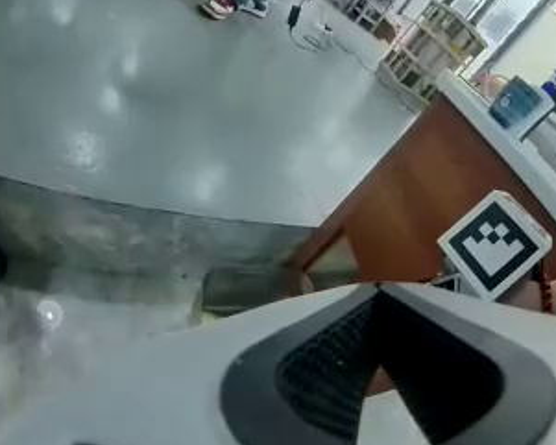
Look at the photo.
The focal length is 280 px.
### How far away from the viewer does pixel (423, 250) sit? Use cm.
42.8 centimeters

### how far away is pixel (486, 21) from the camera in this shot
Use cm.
246.6 centimeters

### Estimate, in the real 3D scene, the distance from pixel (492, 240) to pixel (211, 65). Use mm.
1039 millimeters

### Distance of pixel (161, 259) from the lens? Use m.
0.720 meters

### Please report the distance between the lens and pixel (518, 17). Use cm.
203.1 centimeters

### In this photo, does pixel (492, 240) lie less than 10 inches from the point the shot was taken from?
yes

